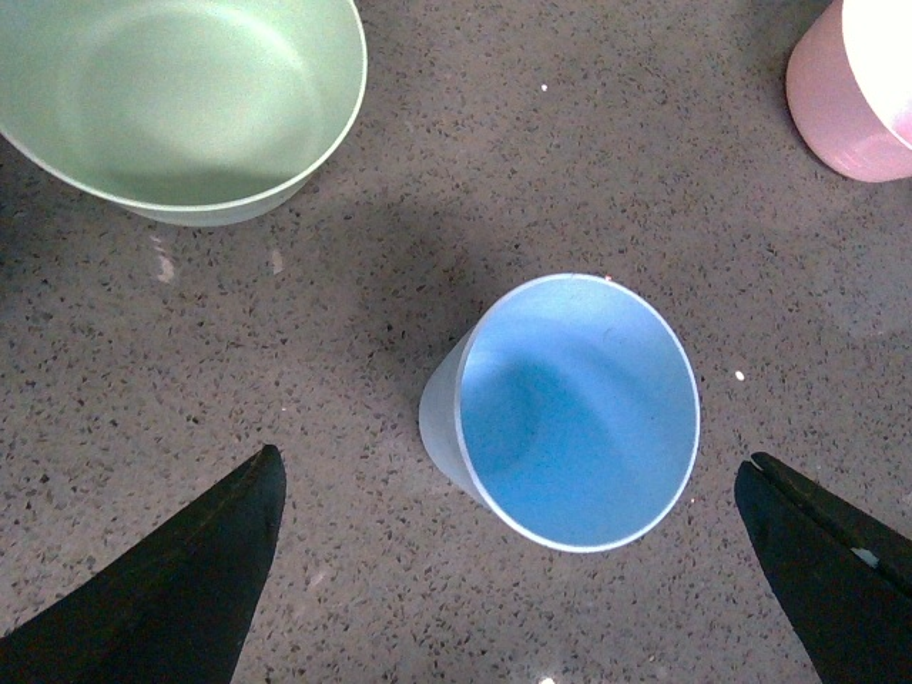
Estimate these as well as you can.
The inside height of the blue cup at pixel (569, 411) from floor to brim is 3.2in.
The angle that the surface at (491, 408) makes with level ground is 7°.
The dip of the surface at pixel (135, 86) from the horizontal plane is 11°.
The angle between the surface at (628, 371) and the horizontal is 85°.
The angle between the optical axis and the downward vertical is 22°.
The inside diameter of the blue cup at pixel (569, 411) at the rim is 2.7in.
